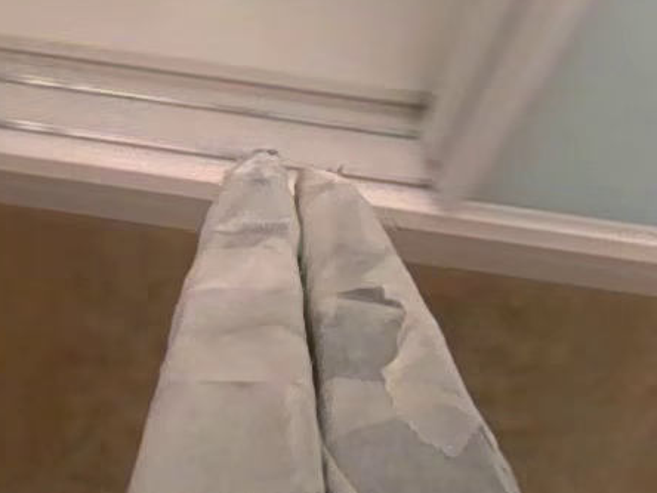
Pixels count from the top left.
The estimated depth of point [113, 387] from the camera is 27.3 in.
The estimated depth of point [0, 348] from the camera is 27.1 in.
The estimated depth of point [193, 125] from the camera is 28.1 in.
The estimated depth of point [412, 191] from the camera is 28.5 in.
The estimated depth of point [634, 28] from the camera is 20.6 in.
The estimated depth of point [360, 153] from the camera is 28.6 in.
